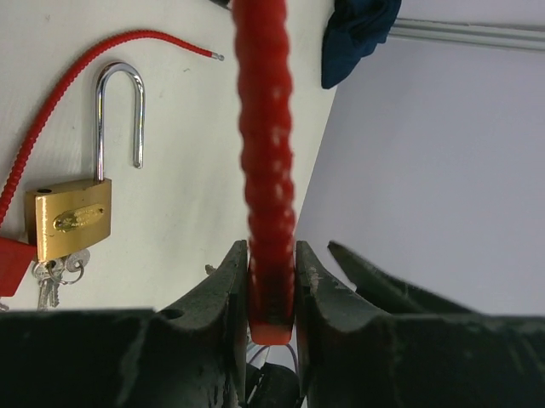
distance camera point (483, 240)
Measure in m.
roughly 0.695 metres

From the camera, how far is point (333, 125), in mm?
roughly 824 millimetres

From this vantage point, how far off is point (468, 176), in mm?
roughly 713 millimetres

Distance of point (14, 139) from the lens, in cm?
roughly 18.3 centimetres

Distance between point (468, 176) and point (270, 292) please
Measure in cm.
roughly 73.8 centimetres

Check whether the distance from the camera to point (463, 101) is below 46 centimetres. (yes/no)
no

